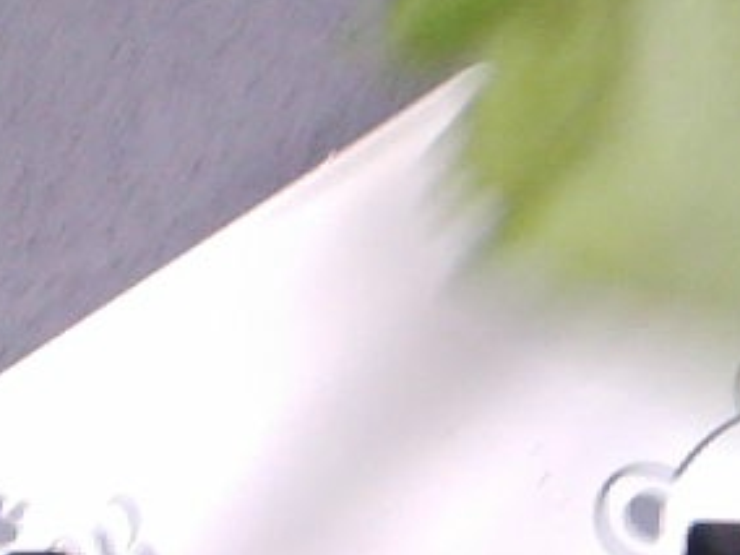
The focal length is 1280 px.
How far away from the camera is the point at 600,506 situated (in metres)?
0.427

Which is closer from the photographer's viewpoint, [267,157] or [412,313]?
[412,313]

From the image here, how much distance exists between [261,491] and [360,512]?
0.110 ft

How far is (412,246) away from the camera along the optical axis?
1.557 feet

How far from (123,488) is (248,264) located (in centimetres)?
9.4

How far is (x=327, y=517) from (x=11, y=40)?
0.798 feet

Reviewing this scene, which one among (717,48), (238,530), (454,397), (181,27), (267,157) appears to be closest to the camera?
(717,48)

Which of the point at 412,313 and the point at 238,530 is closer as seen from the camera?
the point at 238,530

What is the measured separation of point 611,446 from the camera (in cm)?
43.8

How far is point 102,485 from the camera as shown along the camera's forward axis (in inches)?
16.58

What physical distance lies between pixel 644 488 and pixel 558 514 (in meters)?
0.031

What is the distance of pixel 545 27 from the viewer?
204 mm

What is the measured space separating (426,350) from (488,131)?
24.8 cm

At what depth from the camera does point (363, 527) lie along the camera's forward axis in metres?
0.419

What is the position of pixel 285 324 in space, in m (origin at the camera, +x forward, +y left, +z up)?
(0.455, 0.030, -0.017)

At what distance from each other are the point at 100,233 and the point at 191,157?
4.8cm

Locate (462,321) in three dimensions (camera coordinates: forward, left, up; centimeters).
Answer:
(46.0, -3.3, -1.6)

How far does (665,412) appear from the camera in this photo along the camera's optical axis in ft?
1.462

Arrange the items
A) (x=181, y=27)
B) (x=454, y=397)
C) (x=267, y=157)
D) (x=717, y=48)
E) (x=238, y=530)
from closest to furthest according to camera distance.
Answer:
(x=717, y=48)
(x=238, y=530)
(x=454, y=397)
(x=267, y=157)
(x=181, y=27)

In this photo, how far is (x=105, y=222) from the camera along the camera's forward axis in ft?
1.574

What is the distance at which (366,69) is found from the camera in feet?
1.716

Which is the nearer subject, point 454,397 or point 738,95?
point 738,95

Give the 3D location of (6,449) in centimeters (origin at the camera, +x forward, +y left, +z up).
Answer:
(42.5, 12.0, -5.7)
